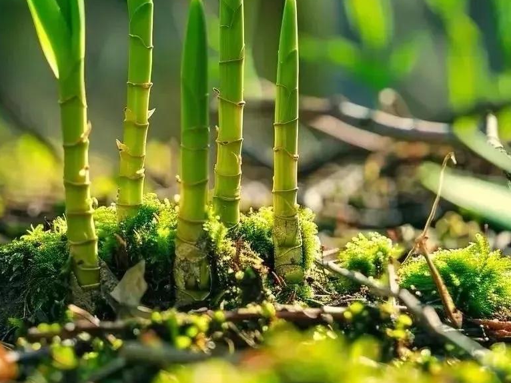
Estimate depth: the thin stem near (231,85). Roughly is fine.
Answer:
approx. 40 centimetres
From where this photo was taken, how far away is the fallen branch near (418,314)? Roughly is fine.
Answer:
approx. 36 centimetres
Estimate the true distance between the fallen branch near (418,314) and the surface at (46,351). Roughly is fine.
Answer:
approx. 11 centimetres
